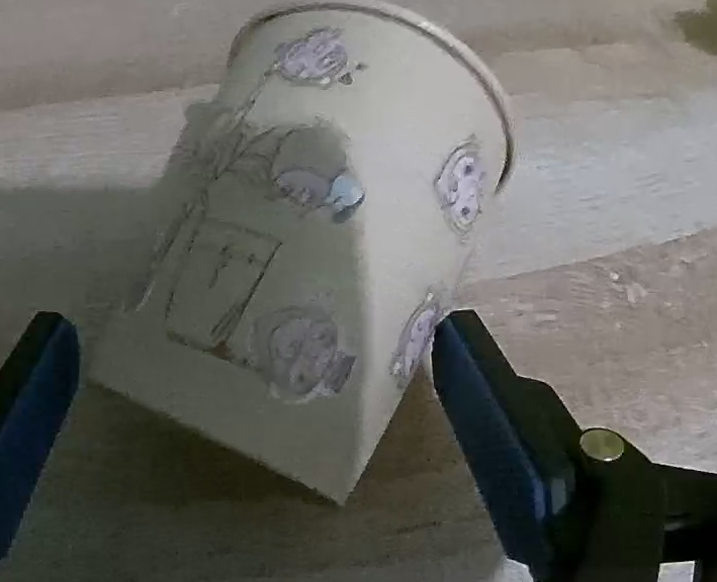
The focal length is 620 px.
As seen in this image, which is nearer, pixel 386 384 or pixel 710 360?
pixel 386 384

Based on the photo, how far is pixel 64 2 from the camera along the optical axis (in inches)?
9.15

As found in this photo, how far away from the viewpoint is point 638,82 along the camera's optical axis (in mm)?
215

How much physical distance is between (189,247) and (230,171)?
1.5cm

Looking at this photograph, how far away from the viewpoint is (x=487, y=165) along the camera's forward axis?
0.125 meters

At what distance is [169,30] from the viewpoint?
222 millimetres

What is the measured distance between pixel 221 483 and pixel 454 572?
2.13 inches

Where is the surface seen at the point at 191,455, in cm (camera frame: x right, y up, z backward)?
(-3.6, -3.8, -13.4)

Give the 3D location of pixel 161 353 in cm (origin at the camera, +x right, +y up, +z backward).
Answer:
(-3.1, -1.1, -9.6)

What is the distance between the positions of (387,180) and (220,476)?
0.244 feet

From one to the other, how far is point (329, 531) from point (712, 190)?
15.9 centimetres

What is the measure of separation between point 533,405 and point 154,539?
84 mm

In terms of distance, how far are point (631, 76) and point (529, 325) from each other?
0.123 metres

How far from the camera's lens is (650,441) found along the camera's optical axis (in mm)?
140

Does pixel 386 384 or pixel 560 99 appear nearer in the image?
pixel 386 384

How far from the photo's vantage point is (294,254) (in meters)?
0.099

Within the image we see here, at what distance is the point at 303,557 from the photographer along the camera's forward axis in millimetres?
124

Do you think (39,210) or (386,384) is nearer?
(386,384)

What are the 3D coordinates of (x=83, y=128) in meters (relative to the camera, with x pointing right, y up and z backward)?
(-0.092, 0.052, -0.189)

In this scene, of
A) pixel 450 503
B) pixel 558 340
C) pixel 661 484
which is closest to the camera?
pixel 661 484

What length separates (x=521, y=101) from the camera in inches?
8.07

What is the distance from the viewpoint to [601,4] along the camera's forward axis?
0.245 metres

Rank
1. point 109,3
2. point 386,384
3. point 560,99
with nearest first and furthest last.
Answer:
point 386,384
point 560,99
point 109,3
